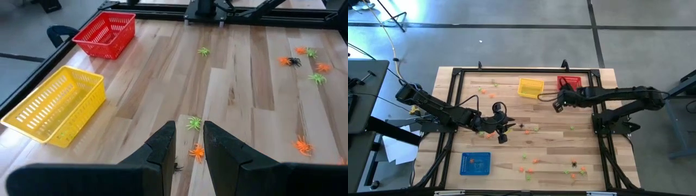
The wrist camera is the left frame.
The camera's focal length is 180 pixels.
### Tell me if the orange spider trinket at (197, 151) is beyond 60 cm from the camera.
no

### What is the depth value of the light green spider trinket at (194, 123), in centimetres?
~33 cm

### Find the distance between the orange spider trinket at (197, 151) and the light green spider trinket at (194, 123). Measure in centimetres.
~5 cm

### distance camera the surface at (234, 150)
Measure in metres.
~0.07 m

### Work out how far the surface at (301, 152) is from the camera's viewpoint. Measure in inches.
~11 in

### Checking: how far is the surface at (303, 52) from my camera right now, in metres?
~0.43 m

